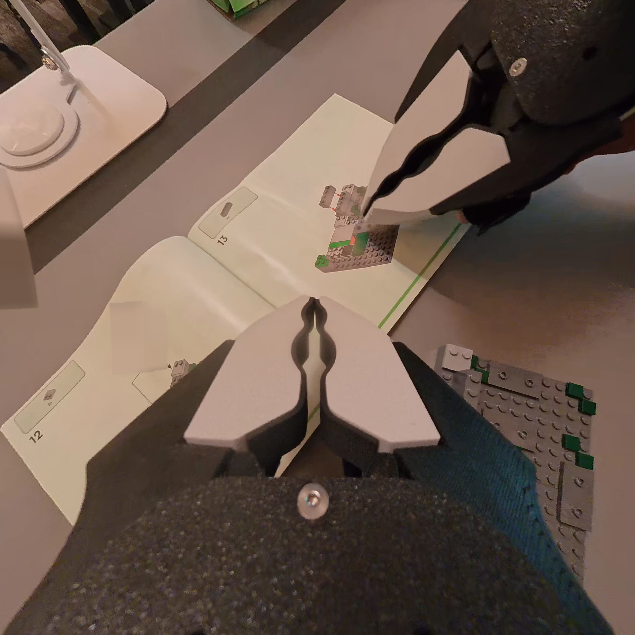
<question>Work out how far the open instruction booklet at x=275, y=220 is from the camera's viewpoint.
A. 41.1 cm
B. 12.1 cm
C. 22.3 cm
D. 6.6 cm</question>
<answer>C</answer>
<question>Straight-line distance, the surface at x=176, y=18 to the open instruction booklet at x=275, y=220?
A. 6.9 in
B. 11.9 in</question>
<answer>B</answer>
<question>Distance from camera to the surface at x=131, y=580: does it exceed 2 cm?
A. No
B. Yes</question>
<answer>B</answer>
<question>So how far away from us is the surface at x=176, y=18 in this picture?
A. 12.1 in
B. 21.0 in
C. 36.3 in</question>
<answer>A</answer>
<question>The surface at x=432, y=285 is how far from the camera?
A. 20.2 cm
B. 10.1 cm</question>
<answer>A</answer>
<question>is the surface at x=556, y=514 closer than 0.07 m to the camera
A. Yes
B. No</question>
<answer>B</answer>
